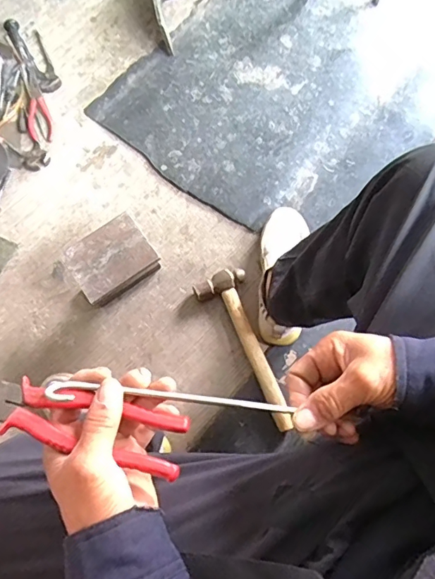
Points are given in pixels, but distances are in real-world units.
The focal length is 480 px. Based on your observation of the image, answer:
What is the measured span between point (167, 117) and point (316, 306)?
0.516 metres

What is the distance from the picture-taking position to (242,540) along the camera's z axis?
1.235 feet

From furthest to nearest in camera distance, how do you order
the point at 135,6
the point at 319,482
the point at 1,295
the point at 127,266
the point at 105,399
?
the point at 135,6 > the point at 1,295 > the point at 127,266 > the point at 319,482 > the point at 105,399

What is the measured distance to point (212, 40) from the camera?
38.60 inches

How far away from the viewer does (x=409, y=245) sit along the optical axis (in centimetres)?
46.6

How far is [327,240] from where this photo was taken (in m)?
0.648

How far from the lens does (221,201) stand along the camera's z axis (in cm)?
94.9

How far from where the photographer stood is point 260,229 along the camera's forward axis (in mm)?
940

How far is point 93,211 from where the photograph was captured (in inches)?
37.11

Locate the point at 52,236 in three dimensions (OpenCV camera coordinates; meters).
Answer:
(-0.322, -0.104, 0.935)

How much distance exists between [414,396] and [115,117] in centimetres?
83.1

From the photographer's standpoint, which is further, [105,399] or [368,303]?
[368,303]

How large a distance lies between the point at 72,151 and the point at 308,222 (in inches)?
19.35

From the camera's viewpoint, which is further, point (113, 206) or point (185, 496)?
point (113, 206)

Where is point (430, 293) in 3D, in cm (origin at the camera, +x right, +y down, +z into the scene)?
(20.1, 0.4, 45.2)

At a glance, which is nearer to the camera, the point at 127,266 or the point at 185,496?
the point at 185,496

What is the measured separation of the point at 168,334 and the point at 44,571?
547 mm

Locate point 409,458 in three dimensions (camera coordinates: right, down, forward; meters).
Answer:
(0.144, 0.127, 0.362)

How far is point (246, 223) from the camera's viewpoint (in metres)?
0.946

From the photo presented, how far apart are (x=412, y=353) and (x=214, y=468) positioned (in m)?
0.203

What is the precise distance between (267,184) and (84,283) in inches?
16.01

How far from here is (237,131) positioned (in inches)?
37.93

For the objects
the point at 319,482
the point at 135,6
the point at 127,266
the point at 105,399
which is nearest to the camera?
the point at 105,399
